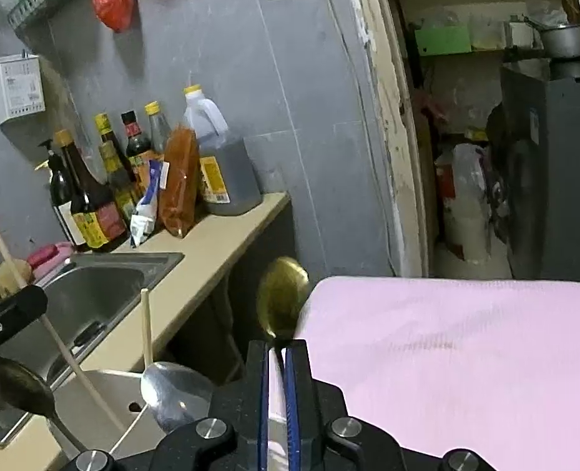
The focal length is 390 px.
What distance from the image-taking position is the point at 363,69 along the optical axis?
59.2cm

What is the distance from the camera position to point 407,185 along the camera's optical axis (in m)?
0.680

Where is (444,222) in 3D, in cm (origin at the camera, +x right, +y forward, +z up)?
(68.2, 159.6, 6.4)

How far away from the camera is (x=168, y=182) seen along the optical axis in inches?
26.84

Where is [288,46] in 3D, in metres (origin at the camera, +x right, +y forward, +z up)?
(0.000, 0.611, 0.329)

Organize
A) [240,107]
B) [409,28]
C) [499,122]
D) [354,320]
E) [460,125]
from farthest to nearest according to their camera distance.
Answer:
[460,125] > [409,28] > [499,122] > [240,107] > [354,320]

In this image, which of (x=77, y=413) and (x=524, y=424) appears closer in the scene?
(x=77, y=413)

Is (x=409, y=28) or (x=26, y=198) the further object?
(x=409, y=28)

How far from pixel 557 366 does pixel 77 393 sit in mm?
375

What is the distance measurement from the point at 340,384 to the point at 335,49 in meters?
0.522

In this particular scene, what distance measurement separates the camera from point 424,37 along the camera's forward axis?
145.6 cm

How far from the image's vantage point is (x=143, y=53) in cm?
71.0

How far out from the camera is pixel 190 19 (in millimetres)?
638

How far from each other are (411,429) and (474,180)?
1413mm

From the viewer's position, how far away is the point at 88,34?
72.4 centimetres

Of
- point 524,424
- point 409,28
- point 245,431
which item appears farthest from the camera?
point 409,28

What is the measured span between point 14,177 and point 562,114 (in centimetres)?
132.8

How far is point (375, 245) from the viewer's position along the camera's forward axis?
2.472ft

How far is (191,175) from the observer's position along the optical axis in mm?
677

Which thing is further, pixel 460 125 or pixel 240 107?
pixel 460 125

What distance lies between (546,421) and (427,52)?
1.635 meters

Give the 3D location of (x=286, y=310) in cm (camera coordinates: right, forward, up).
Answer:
(-0.1, 12.7, -2.5)

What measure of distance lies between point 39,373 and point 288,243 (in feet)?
1.960
